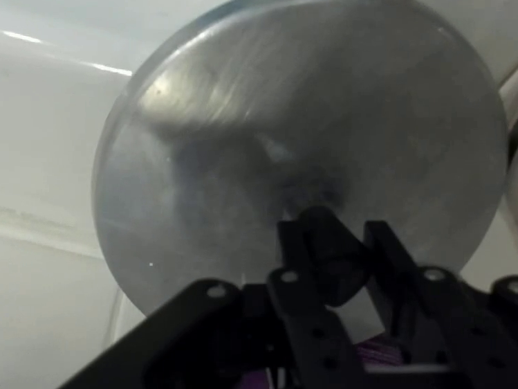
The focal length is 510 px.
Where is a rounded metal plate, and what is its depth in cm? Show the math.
Pixel: (313, 100)
Endpoints: (95, 166), (502, 109)
Span in pixels = √((502 - 95)² + (166 - 109)²) = 411 px
Physical span ≈ 13.7 cm
Depth = focal length × physical span / span in pixels = 510 × 13.7 / 411 = 17.0 cm
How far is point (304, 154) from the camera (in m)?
0.171
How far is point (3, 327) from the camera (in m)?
0.255
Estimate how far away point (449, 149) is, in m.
0.174
